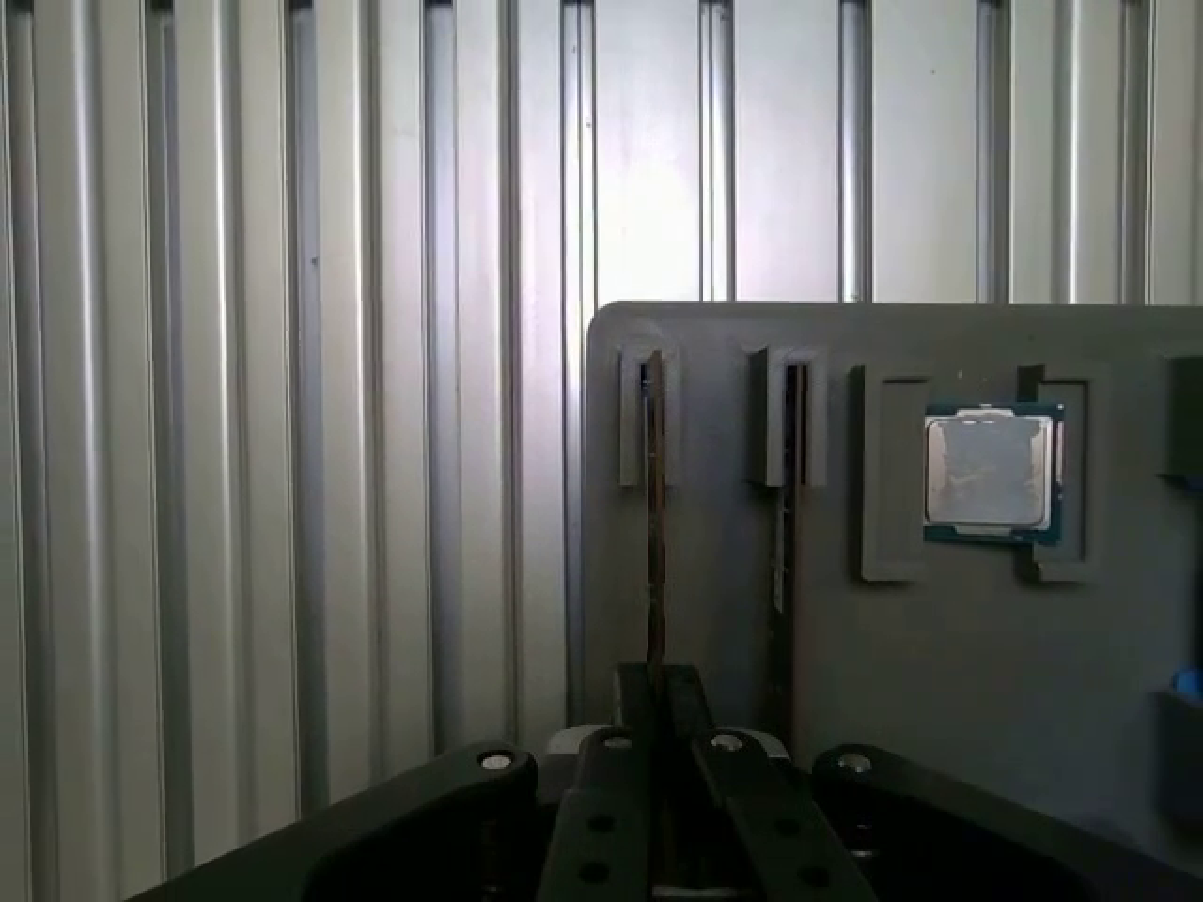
Query: What is the position of the processor chip in centimeters, measured from the camera along the axes x right, y down, z forward?
Result: (10.2, -0.1, 19.4)
